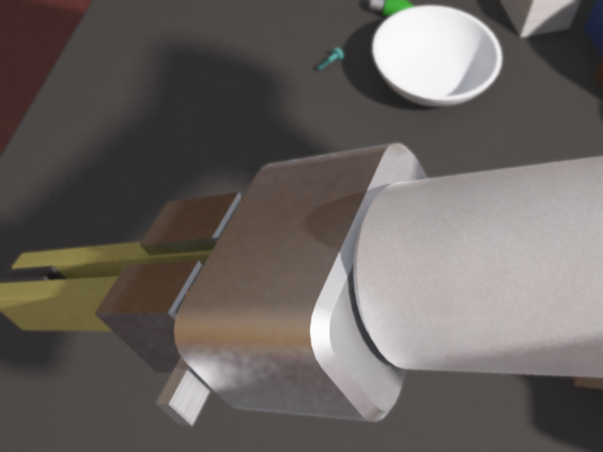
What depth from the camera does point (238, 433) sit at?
1.522 feet

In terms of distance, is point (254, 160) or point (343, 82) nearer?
point (254, 160)

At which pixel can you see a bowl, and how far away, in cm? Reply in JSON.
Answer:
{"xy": [436, 55], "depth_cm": 62.6}

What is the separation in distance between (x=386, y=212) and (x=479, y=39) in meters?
0.48

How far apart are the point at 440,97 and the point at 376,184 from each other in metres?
0.40

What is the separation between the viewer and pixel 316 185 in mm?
199

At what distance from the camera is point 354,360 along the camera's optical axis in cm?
17.1

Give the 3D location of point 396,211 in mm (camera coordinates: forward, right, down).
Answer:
(169, 21, -3)

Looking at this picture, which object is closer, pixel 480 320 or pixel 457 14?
pixel 480 320

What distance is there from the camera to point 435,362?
0.17 metres

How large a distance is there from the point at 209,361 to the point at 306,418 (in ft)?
0.97

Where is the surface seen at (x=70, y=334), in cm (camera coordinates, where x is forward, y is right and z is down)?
(49.5, -15.0, 7.1)

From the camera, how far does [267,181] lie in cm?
21.3

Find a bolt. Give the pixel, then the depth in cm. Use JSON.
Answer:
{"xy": [335, 55], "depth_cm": 62.0}

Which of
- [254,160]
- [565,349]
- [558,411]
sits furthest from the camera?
[254,160]

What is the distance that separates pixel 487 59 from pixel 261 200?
444mm

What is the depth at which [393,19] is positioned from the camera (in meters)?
0.61

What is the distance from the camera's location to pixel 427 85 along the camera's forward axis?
609 mm

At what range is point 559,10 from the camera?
627mm
